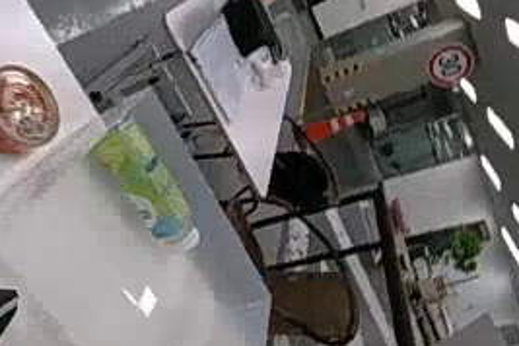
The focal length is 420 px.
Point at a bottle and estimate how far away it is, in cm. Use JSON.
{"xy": [123, 152], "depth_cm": 45.7}
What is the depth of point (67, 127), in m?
0.46
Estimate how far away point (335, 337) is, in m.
1.48
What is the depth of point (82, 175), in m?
0.45
